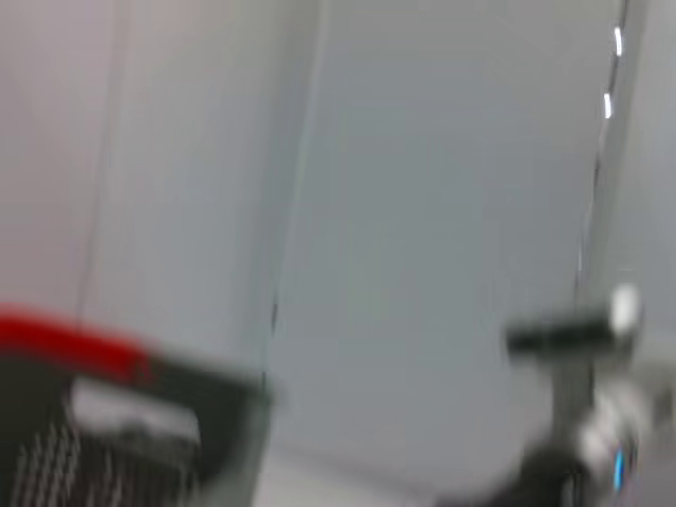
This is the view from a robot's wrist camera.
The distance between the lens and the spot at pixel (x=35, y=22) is 47.9 cm.
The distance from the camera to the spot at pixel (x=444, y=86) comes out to 90.2 cm.
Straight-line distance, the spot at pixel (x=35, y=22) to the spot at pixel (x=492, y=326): 63.6 cm.
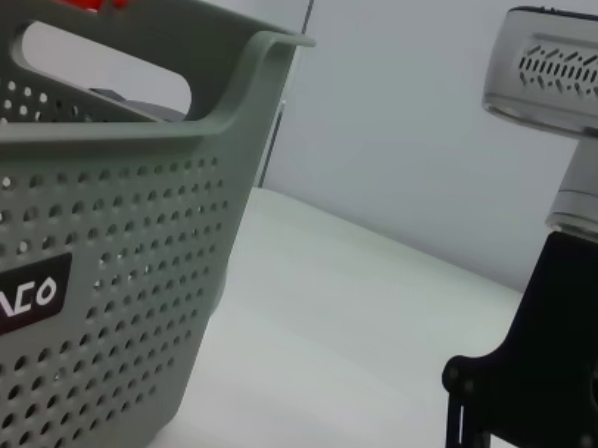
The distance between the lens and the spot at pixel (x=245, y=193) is 39.0 cm.
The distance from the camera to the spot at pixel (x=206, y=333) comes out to 55.4 cm.
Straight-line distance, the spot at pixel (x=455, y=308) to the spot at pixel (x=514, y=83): 41.5 cm.
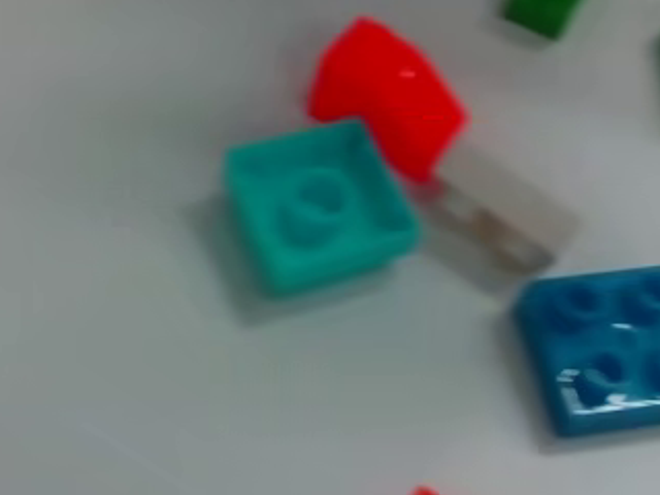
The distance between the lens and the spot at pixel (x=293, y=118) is 28.9 cm.
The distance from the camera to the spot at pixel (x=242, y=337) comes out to 25.5 cm.
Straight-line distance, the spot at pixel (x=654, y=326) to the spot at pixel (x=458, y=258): 4.2 cm.
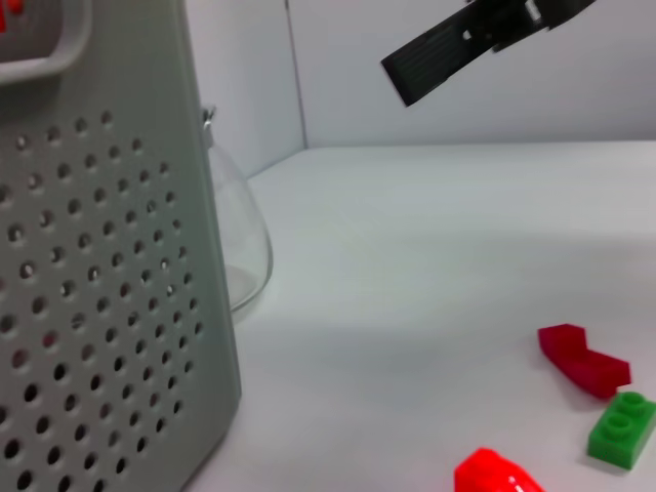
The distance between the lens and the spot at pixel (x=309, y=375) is 30.5 cm.
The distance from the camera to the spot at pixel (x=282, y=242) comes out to 48.4 cm.
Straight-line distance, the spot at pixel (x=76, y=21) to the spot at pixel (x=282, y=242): 32.5 cm.
